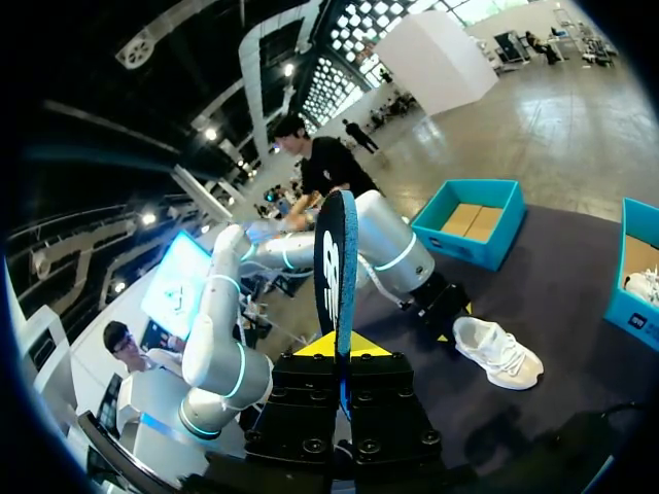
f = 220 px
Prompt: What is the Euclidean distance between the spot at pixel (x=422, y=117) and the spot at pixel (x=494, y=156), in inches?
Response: around 173.7 in

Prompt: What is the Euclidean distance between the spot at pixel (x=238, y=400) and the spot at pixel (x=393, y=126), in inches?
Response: around 302.7 in

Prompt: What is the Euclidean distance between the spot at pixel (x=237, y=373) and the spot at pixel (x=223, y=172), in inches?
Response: around 298.6 in

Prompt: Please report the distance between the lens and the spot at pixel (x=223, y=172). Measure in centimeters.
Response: around 615.5 cm

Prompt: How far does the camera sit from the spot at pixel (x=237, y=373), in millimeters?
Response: around 323 mm

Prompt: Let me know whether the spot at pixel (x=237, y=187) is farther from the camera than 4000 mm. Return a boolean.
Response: true

